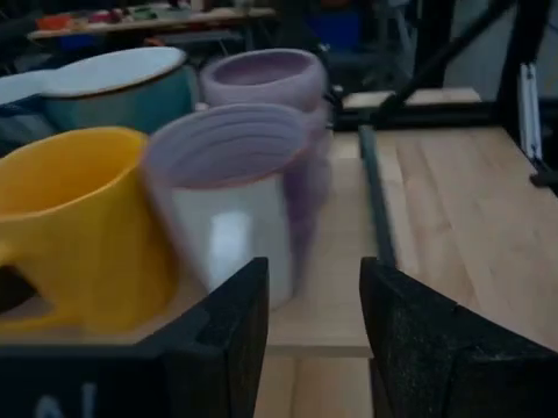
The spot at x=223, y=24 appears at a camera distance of 3.100 metres.
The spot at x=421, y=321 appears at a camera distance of 0.068 metres.
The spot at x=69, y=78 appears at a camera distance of 0.244 metres.
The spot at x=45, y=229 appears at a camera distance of 0.164 metres.
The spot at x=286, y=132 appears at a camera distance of 0.222 metres.
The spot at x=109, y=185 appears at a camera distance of 0.173 metres.
